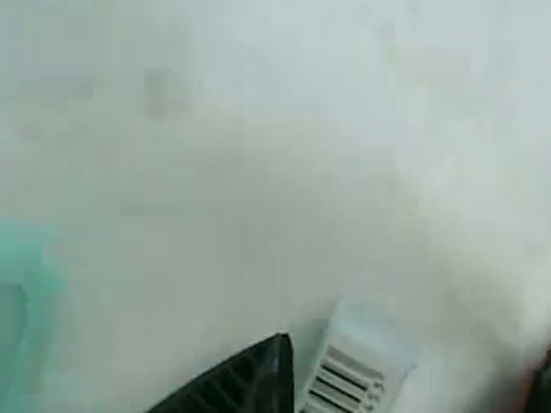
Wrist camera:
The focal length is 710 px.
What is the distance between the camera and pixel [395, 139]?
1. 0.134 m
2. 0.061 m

1

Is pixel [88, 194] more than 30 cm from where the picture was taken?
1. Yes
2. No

2

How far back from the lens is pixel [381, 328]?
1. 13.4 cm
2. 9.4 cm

1

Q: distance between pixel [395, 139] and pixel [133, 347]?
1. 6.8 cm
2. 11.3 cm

1

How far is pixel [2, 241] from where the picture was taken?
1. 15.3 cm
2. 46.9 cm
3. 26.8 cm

1

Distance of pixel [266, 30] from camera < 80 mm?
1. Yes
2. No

2

